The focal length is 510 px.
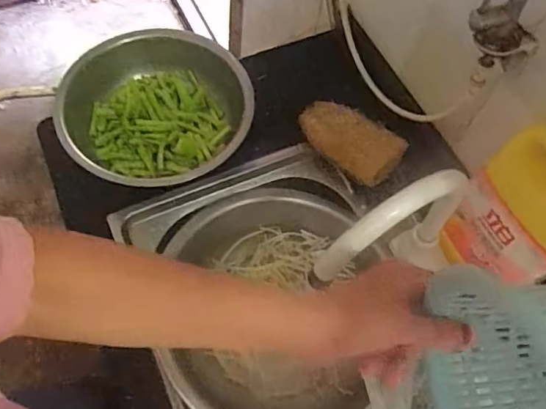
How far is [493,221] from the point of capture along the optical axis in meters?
0.61

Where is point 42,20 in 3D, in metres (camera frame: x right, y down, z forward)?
(-0.748, -0.597, 1.625)

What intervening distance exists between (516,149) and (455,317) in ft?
0.93

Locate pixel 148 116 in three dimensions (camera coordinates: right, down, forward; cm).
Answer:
(-18.2, -13.0, 74.0)

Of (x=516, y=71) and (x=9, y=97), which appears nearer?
(x=516, y=71)

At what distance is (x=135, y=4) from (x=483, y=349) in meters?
1.73

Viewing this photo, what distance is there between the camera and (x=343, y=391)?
66.2 cm

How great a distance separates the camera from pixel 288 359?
2.210ft

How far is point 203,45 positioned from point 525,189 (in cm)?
48.2

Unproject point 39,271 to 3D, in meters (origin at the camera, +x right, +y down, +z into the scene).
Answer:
(-0.163, 0.047, 0.349)

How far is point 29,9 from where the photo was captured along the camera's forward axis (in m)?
1.63

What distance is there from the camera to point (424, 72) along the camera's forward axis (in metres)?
1.11

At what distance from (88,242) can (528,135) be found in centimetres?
47.2

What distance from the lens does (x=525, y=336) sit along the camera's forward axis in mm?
388

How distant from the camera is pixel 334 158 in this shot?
71.8cm

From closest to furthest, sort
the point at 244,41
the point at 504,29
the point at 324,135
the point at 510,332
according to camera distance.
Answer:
the point at 510,332, the point at 504,29, the point at 324,135, the point at 244,41

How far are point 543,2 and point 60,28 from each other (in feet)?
4.82

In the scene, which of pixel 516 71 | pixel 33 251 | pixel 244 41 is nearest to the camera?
pixel 33 251

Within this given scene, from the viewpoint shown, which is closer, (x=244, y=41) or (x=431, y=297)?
(x=431, y=297)

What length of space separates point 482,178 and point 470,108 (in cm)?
12.5

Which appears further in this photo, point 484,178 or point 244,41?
point 244,41

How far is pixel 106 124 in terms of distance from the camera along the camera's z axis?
0.74 m

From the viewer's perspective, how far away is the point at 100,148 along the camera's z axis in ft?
2.40
